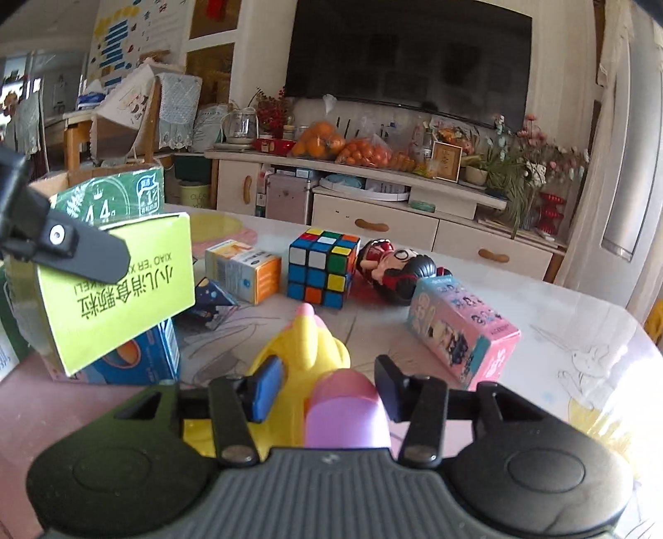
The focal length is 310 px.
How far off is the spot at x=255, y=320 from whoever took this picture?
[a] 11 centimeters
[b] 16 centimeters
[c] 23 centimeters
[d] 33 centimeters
c
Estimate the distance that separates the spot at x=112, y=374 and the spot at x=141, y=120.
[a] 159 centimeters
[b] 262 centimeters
a
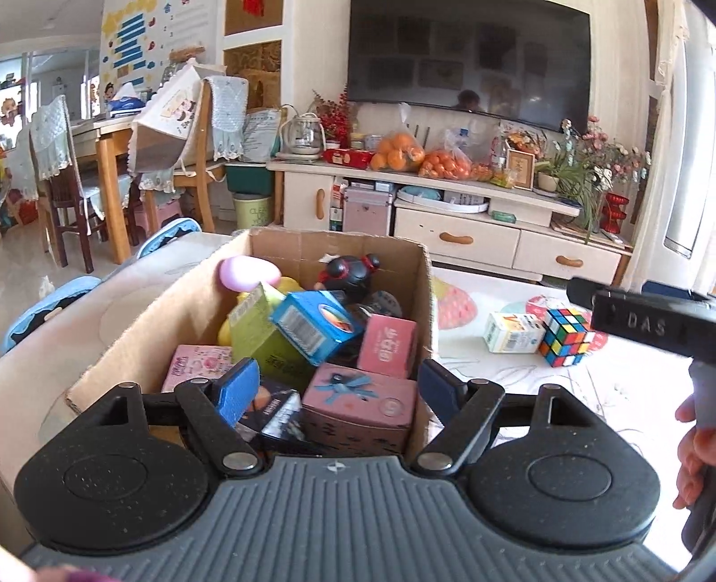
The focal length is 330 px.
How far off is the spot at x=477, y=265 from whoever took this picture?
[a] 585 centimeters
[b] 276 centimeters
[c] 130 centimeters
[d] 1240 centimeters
c
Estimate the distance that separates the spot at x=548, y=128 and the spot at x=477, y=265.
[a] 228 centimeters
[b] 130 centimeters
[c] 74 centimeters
c
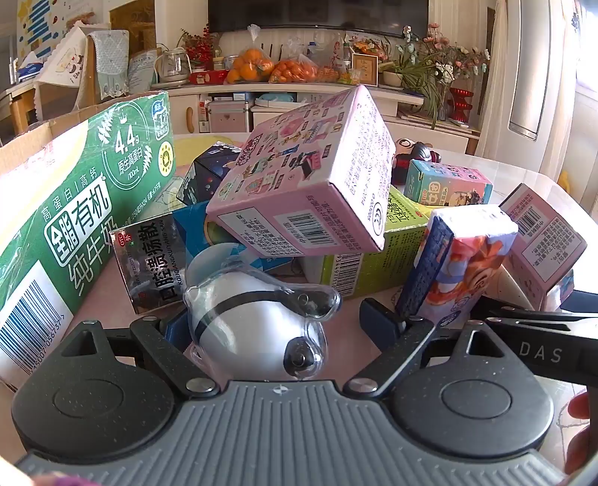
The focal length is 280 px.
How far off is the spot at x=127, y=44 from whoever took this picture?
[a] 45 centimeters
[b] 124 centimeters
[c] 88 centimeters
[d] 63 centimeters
b
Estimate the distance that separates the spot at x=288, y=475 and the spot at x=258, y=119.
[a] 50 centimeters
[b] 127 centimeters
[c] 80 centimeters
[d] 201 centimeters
b
